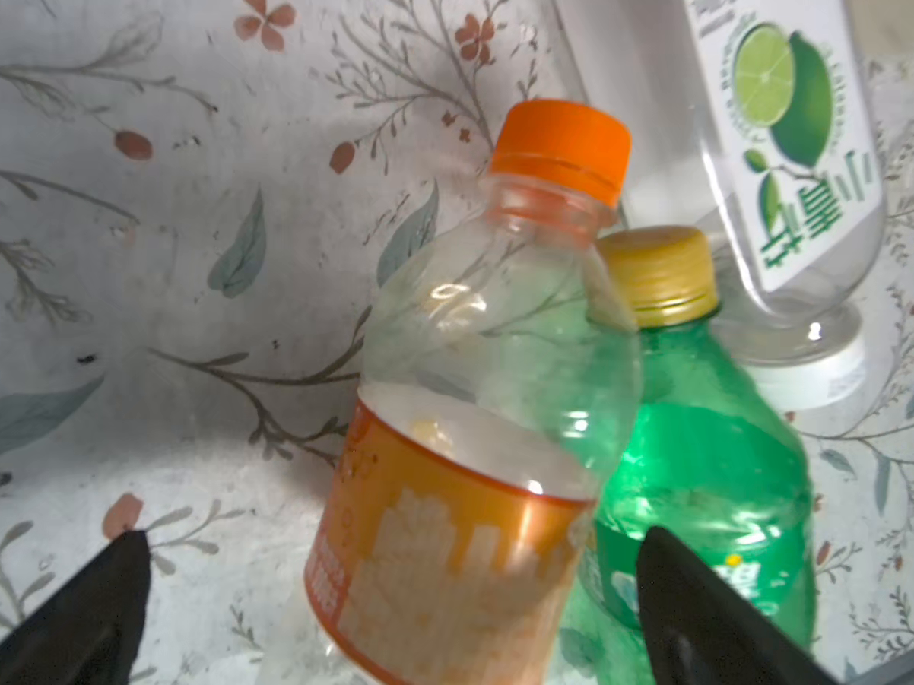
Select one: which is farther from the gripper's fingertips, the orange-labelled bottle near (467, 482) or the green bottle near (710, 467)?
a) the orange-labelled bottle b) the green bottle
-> b
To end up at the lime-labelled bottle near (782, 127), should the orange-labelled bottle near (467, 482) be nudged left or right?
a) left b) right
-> b
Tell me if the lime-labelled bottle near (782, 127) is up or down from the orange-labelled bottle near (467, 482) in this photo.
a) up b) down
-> a
